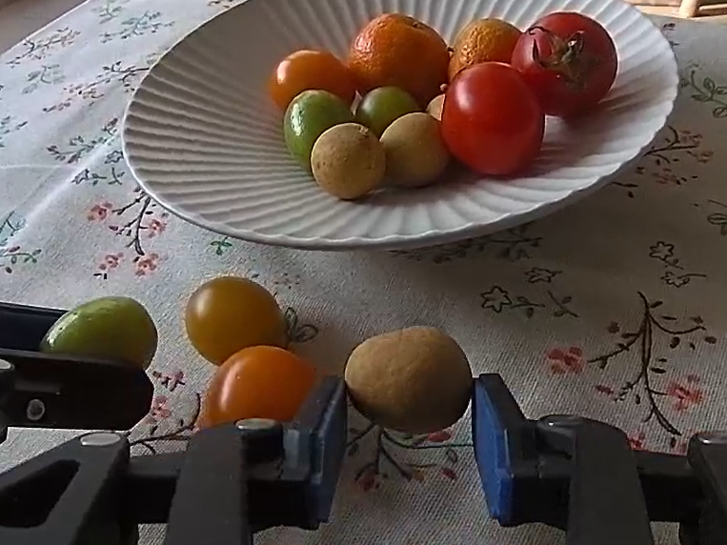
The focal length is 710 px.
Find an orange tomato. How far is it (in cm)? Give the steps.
Position in the image: (309, 68)
Edge pixels: (268, 81), (353, 75)
Size in pixels = √((353 - 268)² + (81 - 75)²) = 85 px
Physical size ≈ 3.5 cm
Distance = focal length · physical size / size in pixels = 710 · 3.5 / 85 = 29.2 cm
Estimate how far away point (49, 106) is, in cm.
35.6
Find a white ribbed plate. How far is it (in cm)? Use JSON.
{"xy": [203, 141], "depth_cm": 25.9}
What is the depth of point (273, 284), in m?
0.233
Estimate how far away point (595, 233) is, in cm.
23.8
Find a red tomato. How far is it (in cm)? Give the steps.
Position in the image: (494, 124)
Edge pixels: (492, 62), (492, 174)
Size in pixels = 174 - 62 = 112 px
Physical size ≈ 3.7 cm
Distance = focal length · physical size / size in pixels = 710 · 3.7 / 112 = 23.5 cm
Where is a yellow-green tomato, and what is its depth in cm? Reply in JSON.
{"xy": [103, 326], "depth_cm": 17.1}
